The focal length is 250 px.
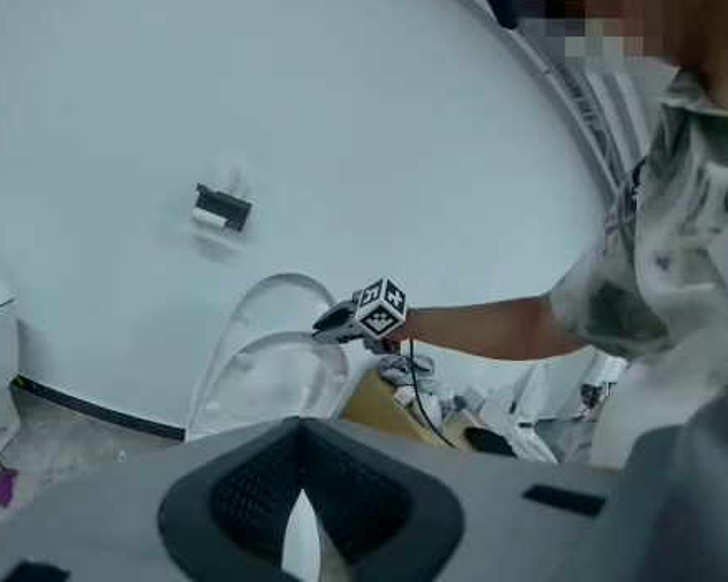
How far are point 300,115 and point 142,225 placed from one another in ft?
2.153

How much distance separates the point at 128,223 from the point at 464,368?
5.912 ft

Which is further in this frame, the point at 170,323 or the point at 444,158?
the point at 444,158

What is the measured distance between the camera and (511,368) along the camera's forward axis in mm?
1806

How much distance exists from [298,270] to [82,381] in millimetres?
1083

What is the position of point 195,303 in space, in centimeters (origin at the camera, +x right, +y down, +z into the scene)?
(-59.7, 4.6, 75.7)

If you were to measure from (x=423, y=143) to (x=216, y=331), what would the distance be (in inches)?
43.68

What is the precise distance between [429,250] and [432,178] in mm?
305

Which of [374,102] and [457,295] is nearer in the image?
[374,102]

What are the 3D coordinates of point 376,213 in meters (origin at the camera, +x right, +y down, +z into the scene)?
(0.054, -0.297, 0.957)

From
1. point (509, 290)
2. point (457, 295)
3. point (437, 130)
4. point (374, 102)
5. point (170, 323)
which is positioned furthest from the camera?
point (509, 290)

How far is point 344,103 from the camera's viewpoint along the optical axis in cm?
77.5

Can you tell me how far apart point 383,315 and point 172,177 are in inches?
30.37

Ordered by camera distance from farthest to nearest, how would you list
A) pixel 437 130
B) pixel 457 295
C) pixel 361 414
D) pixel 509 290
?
1. pixel 509 290
2. pixel 457 295
3. pixel 361 414
4. pixel 437 130

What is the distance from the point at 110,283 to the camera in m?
0.589

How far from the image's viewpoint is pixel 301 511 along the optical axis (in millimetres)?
549

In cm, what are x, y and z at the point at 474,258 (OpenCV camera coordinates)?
(56.3, -16.1, 127.1)

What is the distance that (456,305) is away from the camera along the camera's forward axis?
1.313m

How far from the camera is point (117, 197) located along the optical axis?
20.86 inches

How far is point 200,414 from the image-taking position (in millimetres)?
579

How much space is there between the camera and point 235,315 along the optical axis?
2.006 ft

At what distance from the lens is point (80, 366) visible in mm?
586

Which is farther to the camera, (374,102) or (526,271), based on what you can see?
(526,271)
